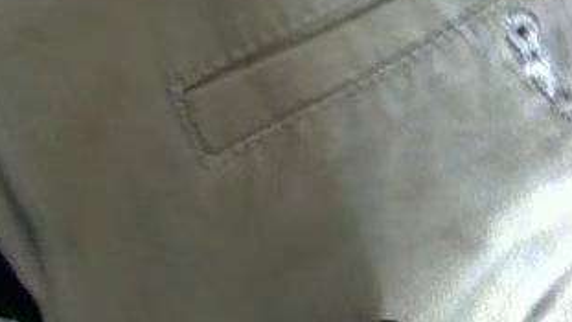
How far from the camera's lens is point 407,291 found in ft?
0.35

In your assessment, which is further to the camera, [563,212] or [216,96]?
[563,212]

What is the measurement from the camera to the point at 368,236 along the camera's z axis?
0.335ft

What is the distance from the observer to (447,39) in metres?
0.11

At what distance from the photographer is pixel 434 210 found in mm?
109

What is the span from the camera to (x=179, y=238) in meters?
0.09

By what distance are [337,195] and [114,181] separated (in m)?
0.04

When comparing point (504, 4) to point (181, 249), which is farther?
point (504, 4)

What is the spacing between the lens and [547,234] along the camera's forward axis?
120 mm

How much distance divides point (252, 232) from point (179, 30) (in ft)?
0.11

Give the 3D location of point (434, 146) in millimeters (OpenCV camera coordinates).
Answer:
(26, -3, 109)

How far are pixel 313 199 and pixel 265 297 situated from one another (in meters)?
0.02

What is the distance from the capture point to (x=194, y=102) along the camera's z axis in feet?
0.30

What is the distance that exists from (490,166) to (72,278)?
7.6cm

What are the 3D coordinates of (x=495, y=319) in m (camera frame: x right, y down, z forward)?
(0.039, 0.030, 0.117)

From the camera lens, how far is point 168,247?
90 mm

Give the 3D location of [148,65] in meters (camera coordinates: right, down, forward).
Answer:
(-0.021, -0.015, 0.090)

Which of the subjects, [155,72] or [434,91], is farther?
[434,91]

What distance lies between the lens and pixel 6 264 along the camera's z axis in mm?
88

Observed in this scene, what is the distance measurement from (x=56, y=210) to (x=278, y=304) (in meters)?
0.04
